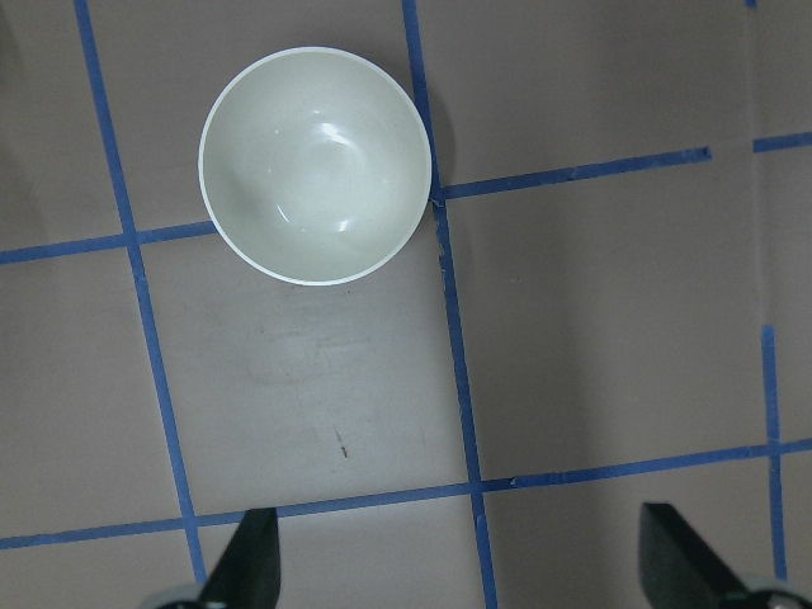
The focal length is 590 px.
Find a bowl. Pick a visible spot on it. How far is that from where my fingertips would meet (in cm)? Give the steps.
Where the fingertips would meet: at (455, 517), depth ≈ 16.0 cm
Bowl: at (314, 159), depth ≈ 44.8 cm
Ahead = object depth − fingertip depth = 44.8 − 16.0 = 28.8 cm
Right of the fingertips ≈ -8.5 cm
Down from the fingertips ≈ -17.0 cm
Distance = √(ahead² + right² + down²) = √(28.8² + (-8.5)² + (-17.0)²) = 34.5 cm
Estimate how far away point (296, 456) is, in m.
0.48
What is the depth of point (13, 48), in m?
0.44
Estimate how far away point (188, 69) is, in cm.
43.8
